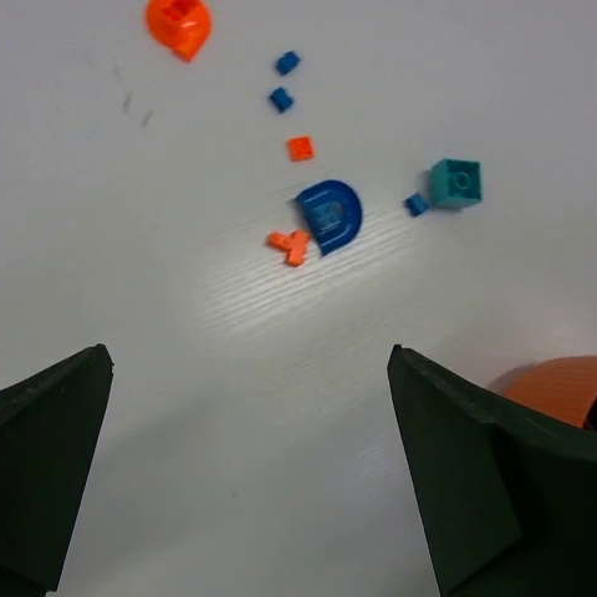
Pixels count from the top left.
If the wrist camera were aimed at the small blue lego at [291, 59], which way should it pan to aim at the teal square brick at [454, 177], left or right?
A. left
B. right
B
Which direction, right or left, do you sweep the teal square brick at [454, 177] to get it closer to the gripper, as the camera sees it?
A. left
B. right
A
